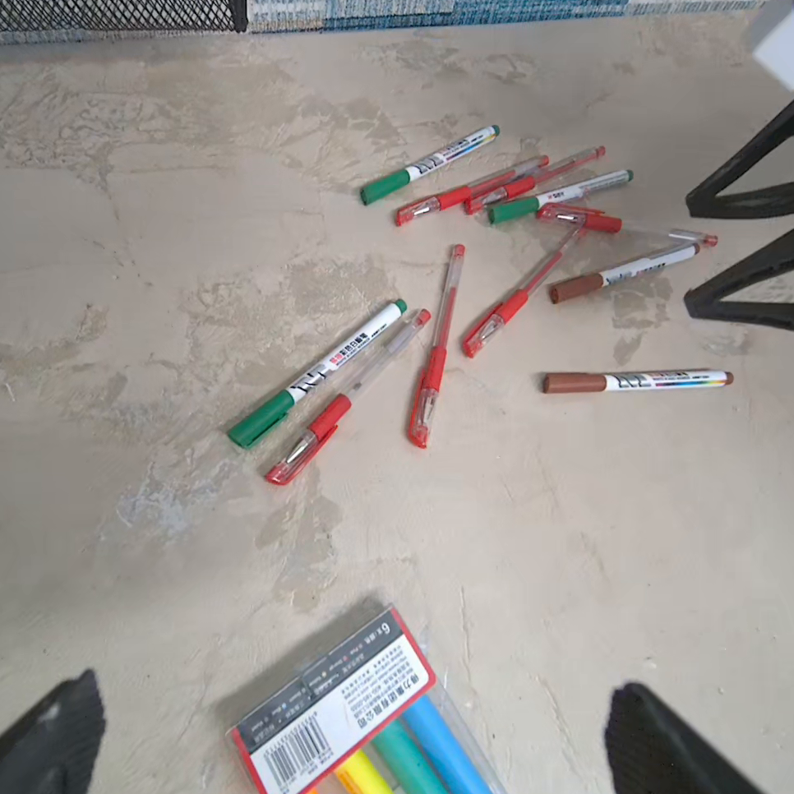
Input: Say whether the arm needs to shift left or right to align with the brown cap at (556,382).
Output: right
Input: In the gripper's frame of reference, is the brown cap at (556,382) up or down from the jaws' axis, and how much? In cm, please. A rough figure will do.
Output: down 6 cm
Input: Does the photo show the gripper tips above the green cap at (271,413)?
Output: no
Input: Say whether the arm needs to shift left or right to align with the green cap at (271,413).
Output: left
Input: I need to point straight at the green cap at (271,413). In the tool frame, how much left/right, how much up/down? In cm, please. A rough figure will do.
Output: left 4 cm, down 6 cm
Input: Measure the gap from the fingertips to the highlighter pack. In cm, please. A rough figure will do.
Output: 19 cm
